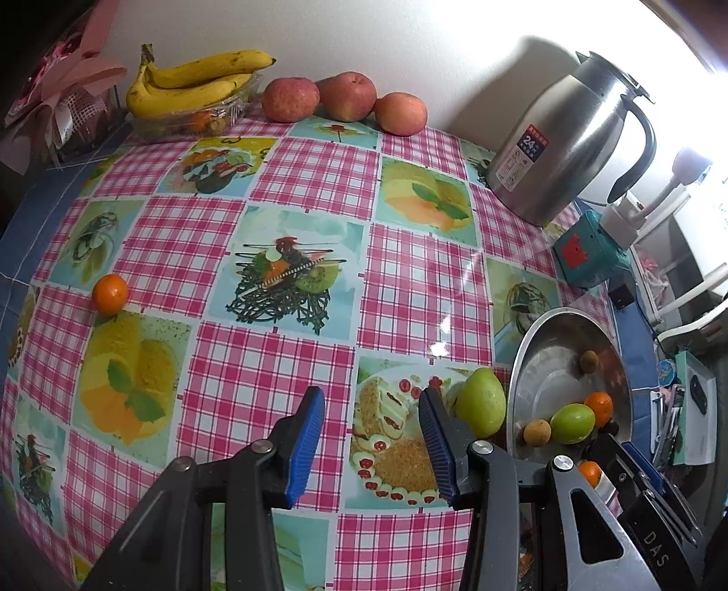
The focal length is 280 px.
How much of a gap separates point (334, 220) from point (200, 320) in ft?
0.48

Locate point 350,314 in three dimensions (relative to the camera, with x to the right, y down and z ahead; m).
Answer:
(-0.014, -0.004, 0.218)

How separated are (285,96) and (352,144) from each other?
114mm

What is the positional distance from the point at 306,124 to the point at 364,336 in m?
0.30

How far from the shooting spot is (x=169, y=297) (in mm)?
188

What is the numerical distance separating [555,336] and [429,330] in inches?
5.84

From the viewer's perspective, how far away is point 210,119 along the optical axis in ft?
0.80

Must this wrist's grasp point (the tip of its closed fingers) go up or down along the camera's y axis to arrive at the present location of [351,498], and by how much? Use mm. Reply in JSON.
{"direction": "down", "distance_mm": 90}

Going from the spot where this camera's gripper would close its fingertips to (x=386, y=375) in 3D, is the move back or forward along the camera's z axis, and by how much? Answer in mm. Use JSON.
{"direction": "forward", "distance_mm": 76}

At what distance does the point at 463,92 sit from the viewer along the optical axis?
0.30 meters

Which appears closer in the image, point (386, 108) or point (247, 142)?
point (247, 142)

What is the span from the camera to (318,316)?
0.694ft

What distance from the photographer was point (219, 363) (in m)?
0.18

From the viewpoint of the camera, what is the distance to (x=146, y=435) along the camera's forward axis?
14.5cm

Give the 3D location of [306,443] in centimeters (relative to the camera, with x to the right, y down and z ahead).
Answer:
(-2.1, 4.2, 8.6)

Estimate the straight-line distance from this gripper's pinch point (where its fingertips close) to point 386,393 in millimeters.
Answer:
75

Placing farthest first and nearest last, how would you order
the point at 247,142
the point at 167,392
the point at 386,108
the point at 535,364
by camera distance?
the point at 386,108
the point at 247,142
the point at 535,364
the point at 167,392

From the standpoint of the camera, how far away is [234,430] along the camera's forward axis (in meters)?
0.17

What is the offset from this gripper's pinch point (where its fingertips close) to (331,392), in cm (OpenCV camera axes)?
(-2.6, 1.7, 6.3)

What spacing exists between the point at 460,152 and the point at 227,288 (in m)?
0.38

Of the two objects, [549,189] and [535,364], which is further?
[549,189]

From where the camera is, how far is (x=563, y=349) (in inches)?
10.09

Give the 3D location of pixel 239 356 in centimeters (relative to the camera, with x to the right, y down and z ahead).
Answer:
(-9.4, 2.6, 18.7)

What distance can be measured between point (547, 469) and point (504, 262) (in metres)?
0.26

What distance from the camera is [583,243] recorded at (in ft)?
0.87

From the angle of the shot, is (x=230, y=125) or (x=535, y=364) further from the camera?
(x=230, y=125)

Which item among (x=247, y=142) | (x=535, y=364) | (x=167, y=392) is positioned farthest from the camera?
(x=247, y=142)
